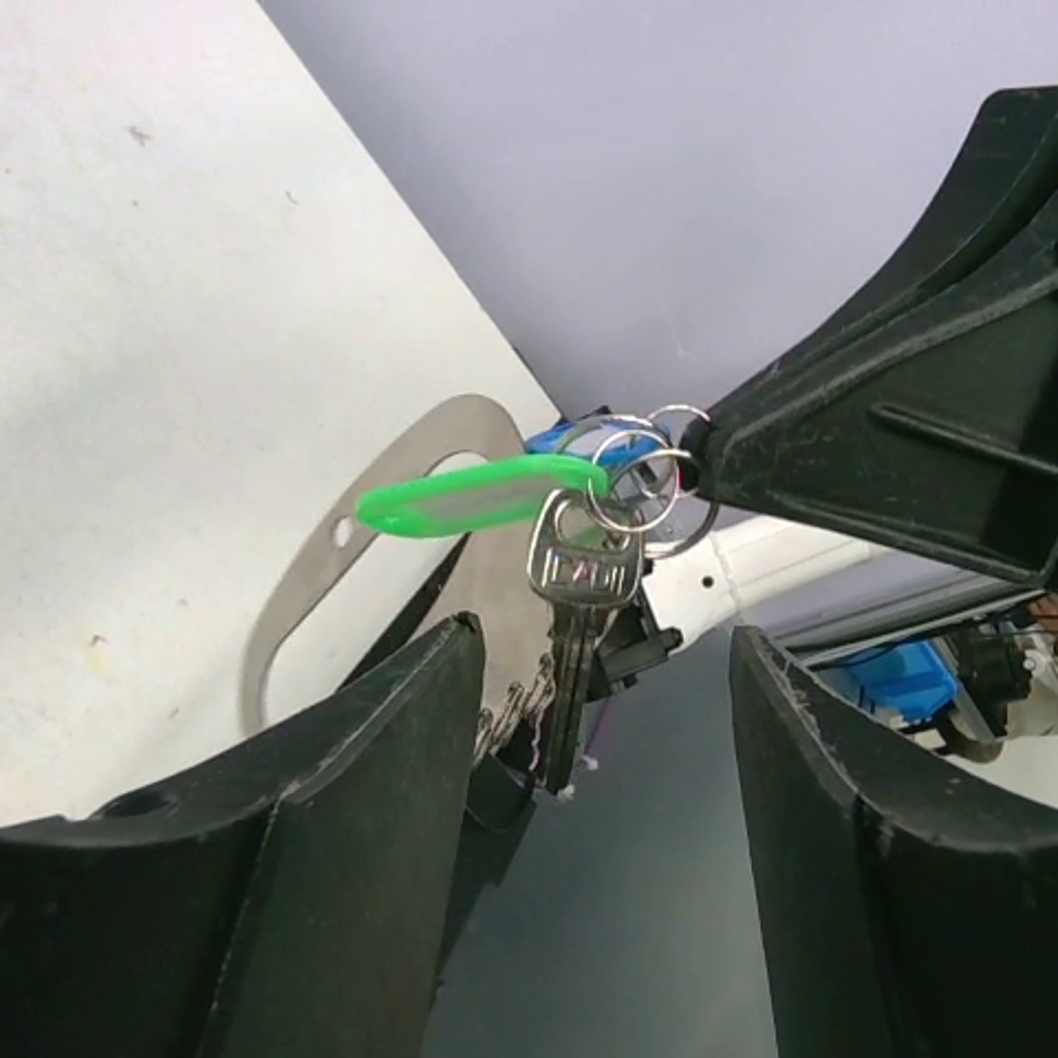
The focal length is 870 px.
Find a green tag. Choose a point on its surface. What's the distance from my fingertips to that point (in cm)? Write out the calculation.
Where the fingertips would meet: pixel (600, 638), depth: about 14.9 cm
Green tag: pixel (494, 494), depth: about 14.7 cm
Ahead = object depth - fingertip depth = 14.7 - 14.9 = -0.2 cm
Right of the fingertips: about -1.8 cm
Down from the fingertips: about -2.5 cm
Distance = sqrt(ahead^2 + right^2 + down^2) = sqrt((-0.2)^2 + (-1.8)^2 + (-2.5)^2) = 3.1 cm
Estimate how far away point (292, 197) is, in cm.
59.5
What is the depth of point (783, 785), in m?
0.095
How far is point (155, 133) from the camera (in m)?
0.523
